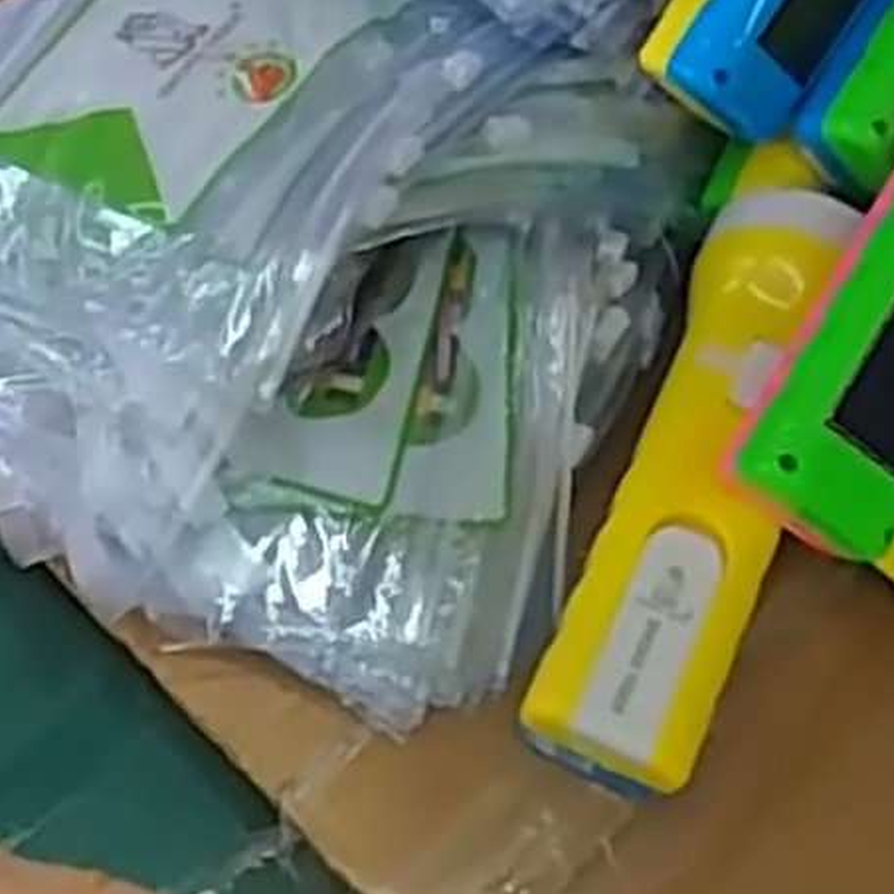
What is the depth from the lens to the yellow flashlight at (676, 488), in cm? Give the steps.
Edge pixels: (825, 189), (591, 775)
Real size across the line of sight ≈ 16.3 cm
Size in the image = sqrt((825 - 591)^2 + (775 - 189)^2) = 631 px
Focal length ≈ 1510 px
Distance from the camera = focal length * real size / size in the image = 1510 * 16.3 / 631 = 39.0 cm
